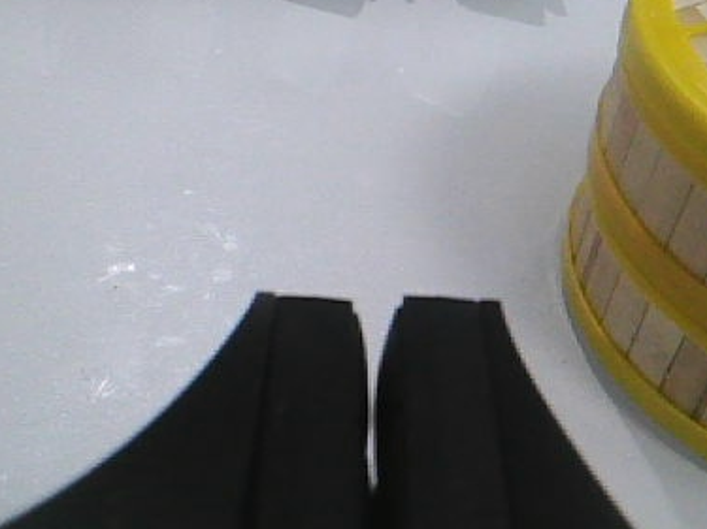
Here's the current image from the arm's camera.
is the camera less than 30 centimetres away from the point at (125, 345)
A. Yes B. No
B

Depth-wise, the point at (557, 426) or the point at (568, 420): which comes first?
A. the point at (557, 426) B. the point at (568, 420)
A

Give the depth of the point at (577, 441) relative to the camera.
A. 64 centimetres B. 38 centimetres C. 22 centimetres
B

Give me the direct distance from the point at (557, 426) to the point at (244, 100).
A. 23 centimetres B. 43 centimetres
B

